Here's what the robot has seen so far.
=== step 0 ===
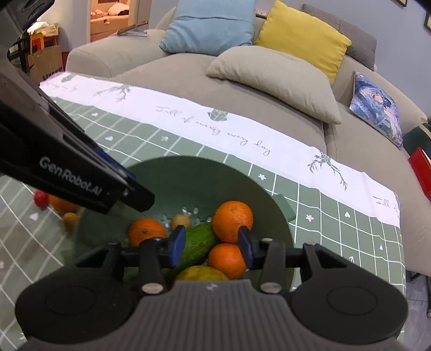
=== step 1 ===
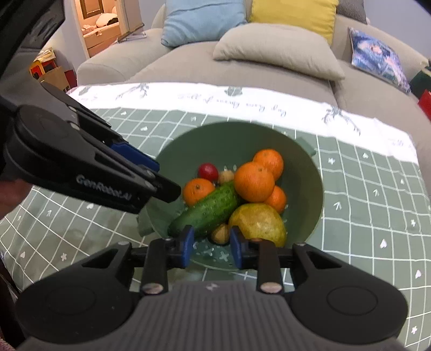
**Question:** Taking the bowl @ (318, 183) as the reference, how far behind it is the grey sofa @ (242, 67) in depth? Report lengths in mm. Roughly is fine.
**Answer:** 363

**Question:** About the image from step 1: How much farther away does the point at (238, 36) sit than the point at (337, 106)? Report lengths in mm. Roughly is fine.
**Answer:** 95

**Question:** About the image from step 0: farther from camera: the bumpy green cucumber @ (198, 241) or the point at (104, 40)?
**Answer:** point at (104, 40)

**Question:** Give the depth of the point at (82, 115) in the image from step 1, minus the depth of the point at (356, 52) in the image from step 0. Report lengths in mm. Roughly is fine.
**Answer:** -589

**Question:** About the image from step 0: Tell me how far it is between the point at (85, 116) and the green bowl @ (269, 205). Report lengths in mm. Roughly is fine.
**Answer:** 417

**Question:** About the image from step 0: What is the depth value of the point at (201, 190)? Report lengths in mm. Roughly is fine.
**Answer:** 241

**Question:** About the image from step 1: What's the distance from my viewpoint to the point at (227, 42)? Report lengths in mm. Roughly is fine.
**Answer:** 576

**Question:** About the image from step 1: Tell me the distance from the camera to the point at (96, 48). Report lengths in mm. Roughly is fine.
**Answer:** 2311

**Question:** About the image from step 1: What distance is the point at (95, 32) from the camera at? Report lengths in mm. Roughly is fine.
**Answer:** 2151

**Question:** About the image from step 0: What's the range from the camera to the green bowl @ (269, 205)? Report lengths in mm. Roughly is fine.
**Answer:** 204

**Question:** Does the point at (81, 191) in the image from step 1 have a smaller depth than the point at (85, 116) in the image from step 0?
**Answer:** Yes

